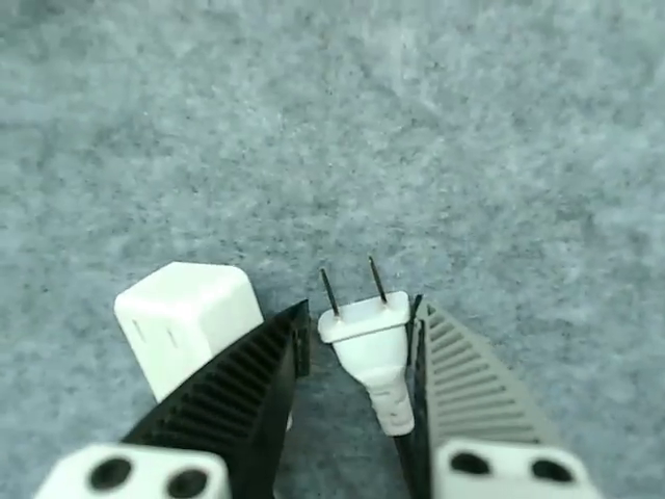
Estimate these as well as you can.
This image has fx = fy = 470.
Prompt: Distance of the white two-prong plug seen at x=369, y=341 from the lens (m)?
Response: 0.119

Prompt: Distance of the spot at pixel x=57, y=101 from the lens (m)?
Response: 0.112

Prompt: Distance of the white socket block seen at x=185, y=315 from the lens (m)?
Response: 0.104

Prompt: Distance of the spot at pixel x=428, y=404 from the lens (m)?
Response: 0.088

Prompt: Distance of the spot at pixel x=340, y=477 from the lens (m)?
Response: 0.148

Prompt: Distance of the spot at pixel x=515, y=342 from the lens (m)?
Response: 0.133

